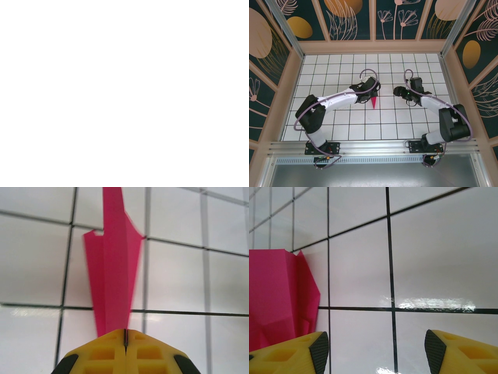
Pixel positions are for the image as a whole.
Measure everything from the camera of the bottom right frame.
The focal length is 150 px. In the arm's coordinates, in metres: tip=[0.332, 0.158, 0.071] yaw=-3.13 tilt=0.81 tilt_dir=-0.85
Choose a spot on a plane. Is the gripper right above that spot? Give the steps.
Plane: at (276, 292)
Going straight down, the gripper lands at: (414, 324)
Gap right in the image: about -0.180 m
Gap up in the image: about 0.038 m
Image right, in the arm's axes = (cos(yaw), sin(yaw)) = (cos(-3.13), sin(-3.13)) = (-1.000, -0.012)
Image up, in the arm's axes = (-sin(yaw), cos(yaw)) = (0.012, -1.000)
Move = gap right * image right + gap up * image up = -0.180 * (-1.000, -0.012) + 0.038 * (0.012, -1.000) = (0.180, -0.036) m
Target = tip + move = (0.332, 0.158) + (0.180, -0.036) = (0.512, 0.122) m
Distance to move = sqrt(0.180^2 + (-0.036)^2) = 0.184 m
Lined up (within 0.02 m)? 0.184 >= 0.02, so no
